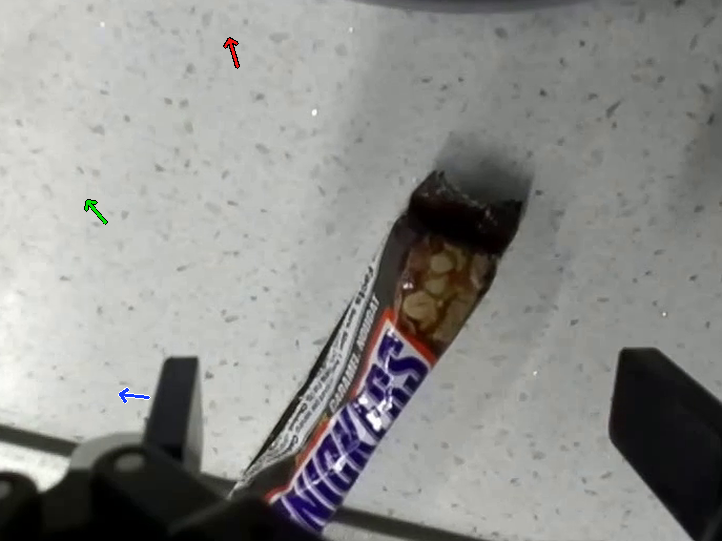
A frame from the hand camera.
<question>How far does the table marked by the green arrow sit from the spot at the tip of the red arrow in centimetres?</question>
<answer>6.2 centimetres</answer>
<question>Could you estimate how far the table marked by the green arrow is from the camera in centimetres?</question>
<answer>21.6 centimetres</answer>
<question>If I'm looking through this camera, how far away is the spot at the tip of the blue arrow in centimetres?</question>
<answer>24.1 centimetres</answer>
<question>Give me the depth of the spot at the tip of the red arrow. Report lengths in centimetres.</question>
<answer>20.3 centimetres</answer>
